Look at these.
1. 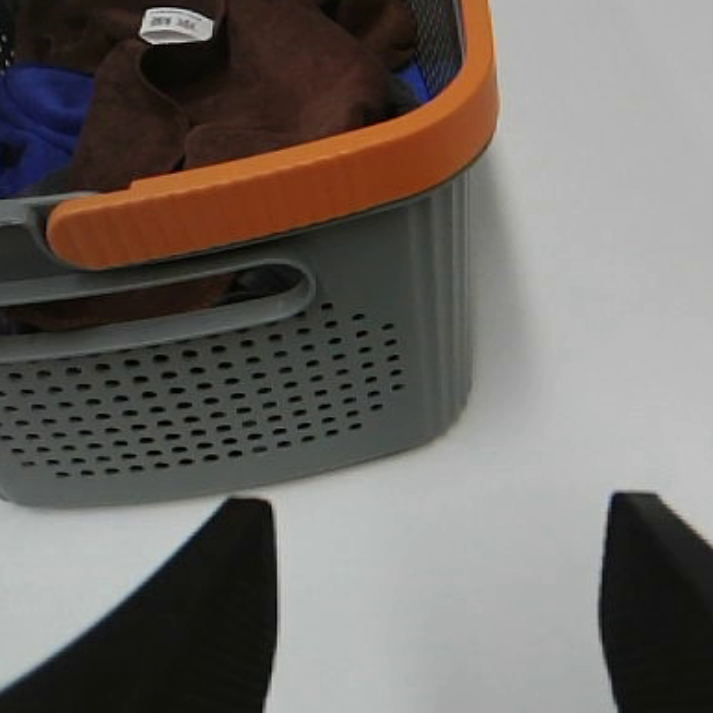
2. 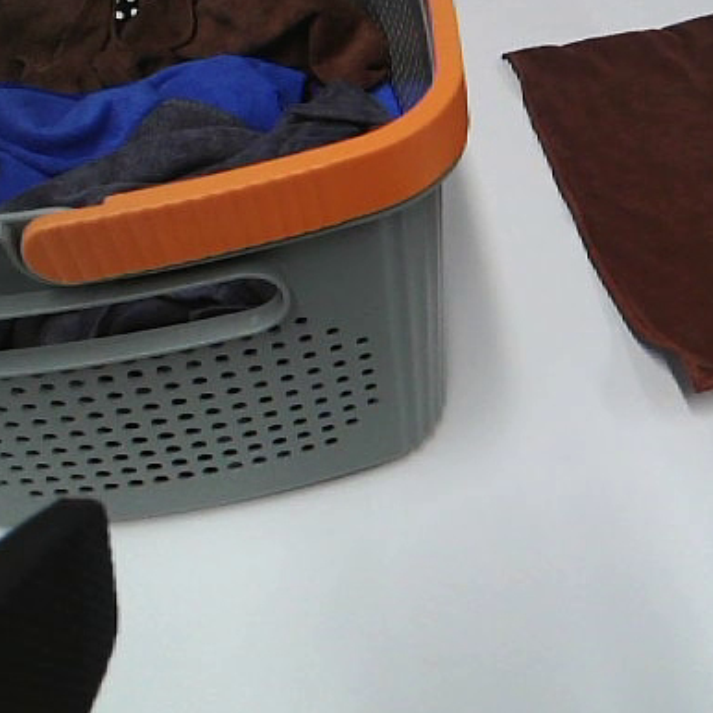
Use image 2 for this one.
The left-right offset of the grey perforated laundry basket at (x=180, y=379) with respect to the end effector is 89 mm to the left.
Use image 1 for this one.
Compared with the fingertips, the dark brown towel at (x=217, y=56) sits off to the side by 105 mm to the left.
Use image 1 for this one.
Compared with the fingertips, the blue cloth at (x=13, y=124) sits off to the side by 204 mm to the left.
